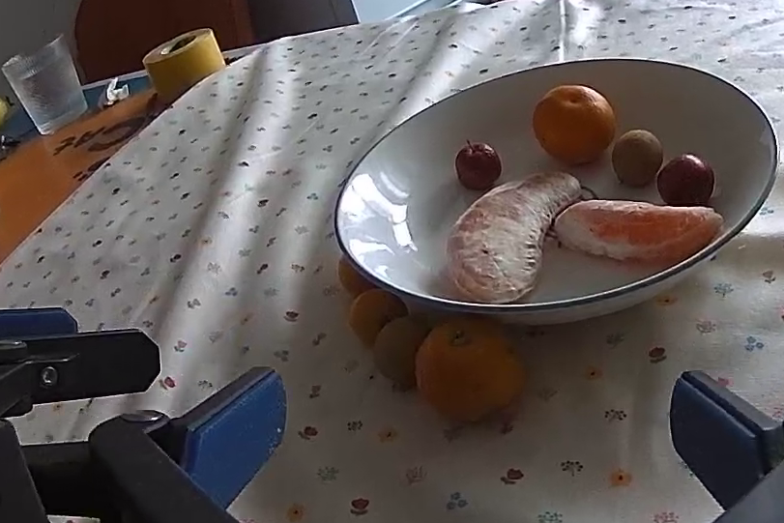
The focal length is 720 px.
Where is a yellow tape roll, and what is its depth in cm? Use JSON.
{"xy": [189, 57], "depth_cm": 67.1}
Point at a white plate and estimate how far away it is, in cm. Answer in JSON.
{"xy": [398, 206], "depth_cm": 36.9}
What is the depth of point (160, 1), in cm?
124.7
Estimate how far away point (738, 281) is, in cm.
28.7
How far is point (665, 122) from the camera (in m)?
0.367
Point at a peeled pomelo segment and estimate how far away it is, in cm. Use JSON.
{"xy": [635, 232], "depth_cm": 29.2}
